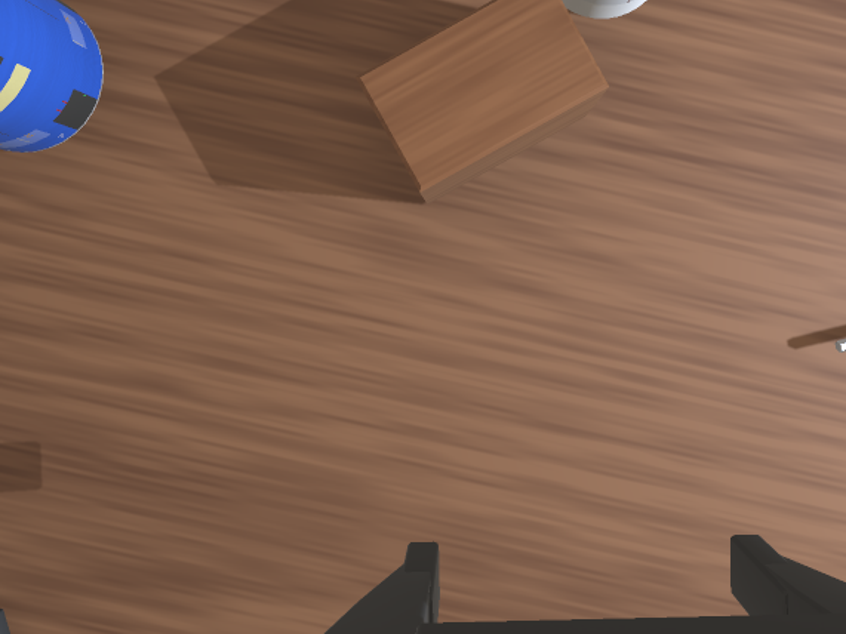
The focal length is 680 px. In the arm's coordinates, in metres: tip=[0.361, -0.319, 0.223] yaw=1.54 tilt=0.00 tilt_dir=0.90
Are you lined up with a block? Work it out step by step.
Block: at (485, 88)
Going straight down, the gripper lands at: (534, 436)
Offset right in the image ≈ -0.019 m
Offset up in the image ≈ 0.134 m
Image right, in the arm's axes = (cos(yaw), sin(yaw)) = (cos(1.54), sin(1.54)) = (0.031, 1.000)
Image up, in the arm's axes = (-sin(yaw), cos(yaw)) = (-1.000, 0.031)
Move = offset right · image right + offset up · image up = -0.019 · (0.031, 1.000) + 0.134 · (-1.000, 0.031) = (-0.135, -0.015) m
Target = tip + move = (0.361, -0.319) + (-0.135, -0.015) = (0.226, -0.334) m
Length of the move = √((-0.135)² + (-0.015)²) = 0.136 m
Lined up (within 0.02 m)? 0.136 ≥ 0.02, so no
